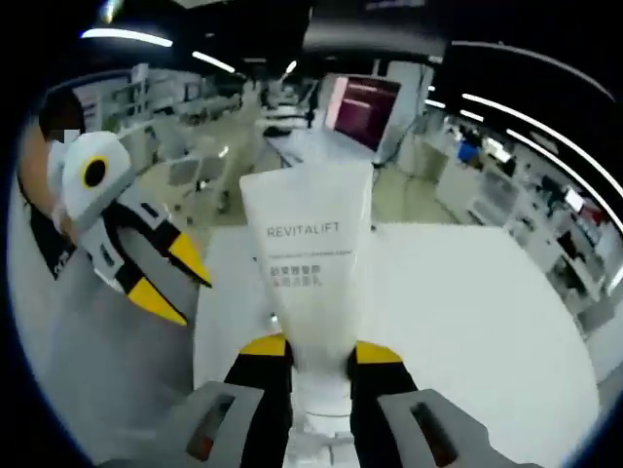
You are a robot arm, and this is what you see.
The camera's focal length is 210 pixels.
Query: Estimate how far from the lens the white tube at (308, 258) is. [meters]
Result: 0.077
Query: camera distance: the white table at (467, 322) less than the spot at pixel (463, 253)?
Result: yep
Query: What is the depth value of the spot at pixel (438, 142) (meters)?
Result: 2.422
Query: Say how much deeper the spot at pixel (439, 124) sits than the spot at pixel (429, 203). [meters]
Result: 0.979
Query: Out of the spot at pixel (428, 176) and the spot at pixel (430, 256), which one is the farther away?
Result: spot at pixel (428, 176)
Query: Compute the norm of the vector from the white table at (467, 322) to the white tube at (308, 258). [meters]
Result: 0.406
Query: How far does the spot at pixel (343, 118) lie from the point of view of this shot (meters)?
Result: 0.589
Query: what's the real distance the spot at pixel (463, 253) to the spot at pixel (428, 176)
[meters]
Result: 2.972
